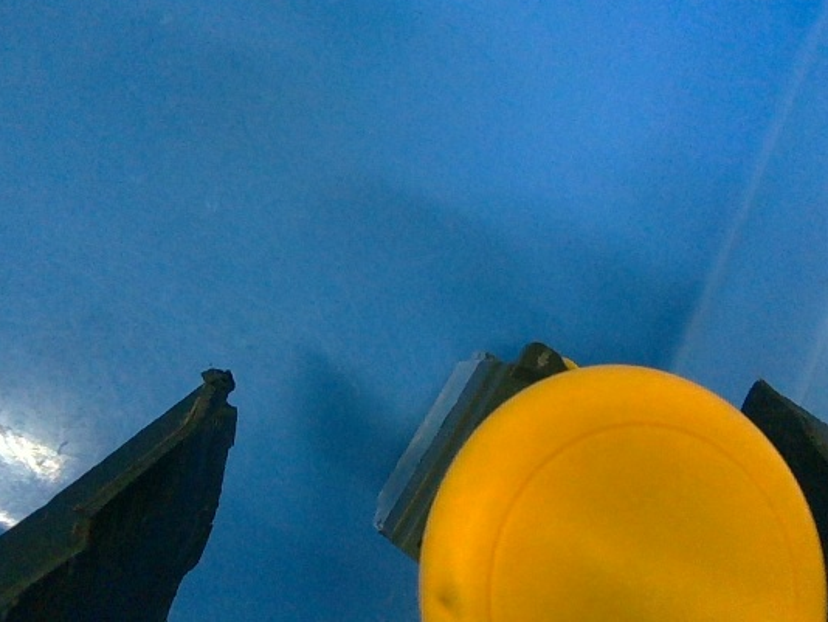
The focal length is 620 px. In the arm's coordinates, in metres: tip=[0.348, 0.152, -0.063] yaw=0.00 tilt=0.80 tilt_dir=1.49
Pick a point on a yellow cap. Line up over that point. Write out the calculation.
Yellow cap: at (622, 497)
Spot straight below the gripper: (488, 405)
Error right in the image ≈ 0.008 m
Error up in the image ≈ -0.011 m
Image right, in the arm's axes = (cos(yaw), sin(yaw)) = (cos(0.00), sin(0.00)) = (1.000, 0.000)
Image up, in the arm's axes = (-sin(yaw), cos(yaw)) = (0.000, 1.000)
Move = error right * image right + error up * image up = 0.008 * (1.000, 0.000) + (-0.011) * (0.000, 1.000) = (0.008, -0.011) m
New position = tip + move = (0.348, 0.152) + (0.008, -0.011) = (0.356, 0.141) m
Length of the move = sqrt(0.008^2 + (-0.011)^2) = 0.014 m
Already lined up (within 0.02 m)? 0.014 < 0.02, so yes
